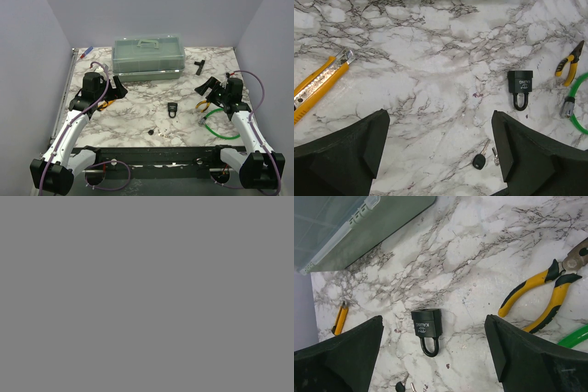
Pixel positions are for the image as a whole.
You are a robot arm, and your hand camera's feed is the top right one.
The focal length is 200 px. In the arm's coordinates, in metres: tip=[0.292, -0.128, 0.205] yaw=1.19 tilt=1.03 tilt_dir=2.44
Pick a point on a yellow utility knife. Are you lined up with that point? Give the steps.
Yellow utility knife: pixel (316, 88)
Going straight down, the gripper lands at: (390, 110)
Gap right in the picture ≈ -0.101 m
Gap up in the picture ≈ 0.031 m
Picture right, in the arm's axes = (cos(yaw), sin(yaw)) = (cos(1.19), sin(1.19)) = (0.372, 0.928)
Picture up, in the arm's axes = (-sin(yaw), cos(yaw)) = (-0.928, 0.372)
Move = gap right · picture right + gap up · picture up = -0.101 · (0.372, 0.928) + 0.031 · (-0.928, 0.372) = (-0.066, -0.082) m
Target = tip + move = (0.292, -0.128) + (-0.066, -0.082) = (0.226, -0.210) m
Distance to move = √((-0.066)² + (-0.082)²) = 0.105 m
Lined up (within 0.02 m)? 0.105 ≥ 0.02, so no
